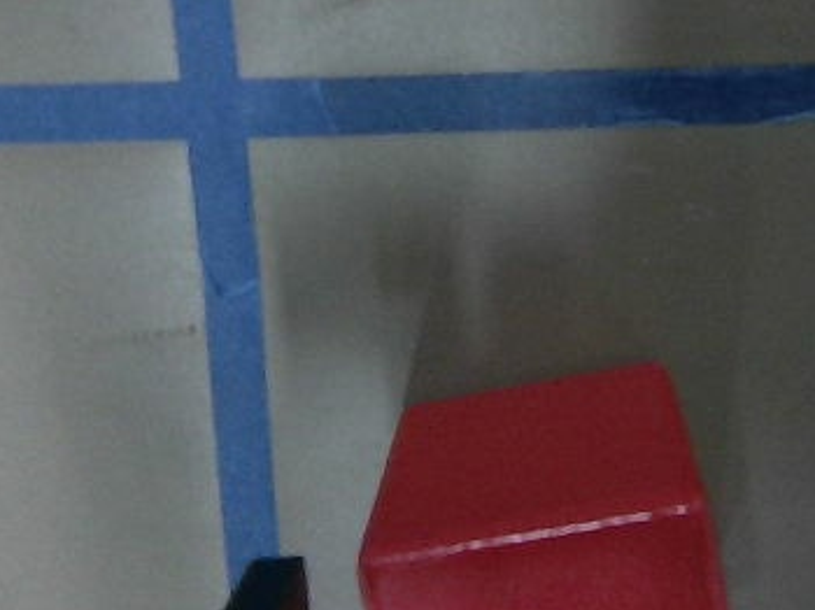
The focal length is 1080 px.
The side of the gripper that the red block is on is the left.
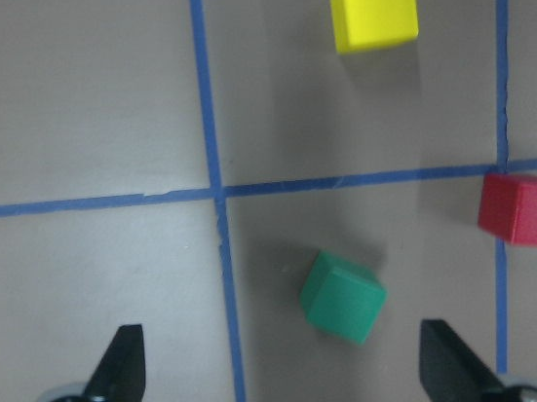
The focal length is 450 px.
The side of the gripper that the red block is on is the right.
